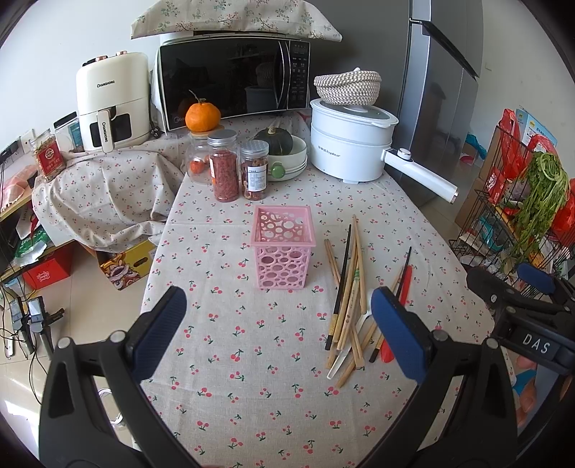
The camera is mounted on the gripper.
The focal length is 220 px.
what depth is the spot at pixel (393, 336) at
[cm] Maybe 7.9 cm.
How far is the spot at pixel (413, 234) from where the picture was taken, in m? Its depth is about 0.410 m.
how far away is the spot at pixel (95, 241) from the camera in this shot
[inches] About 19.7 in.
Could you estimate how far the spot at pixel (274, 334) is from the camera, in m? The camera is 0.265 m from the spot at pixel (274, 334).
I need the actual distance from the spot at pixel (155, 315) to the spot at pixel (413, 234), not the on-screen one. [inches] approx 18.8 in
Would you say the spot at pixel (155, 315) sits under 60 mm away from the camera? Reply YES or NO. NO
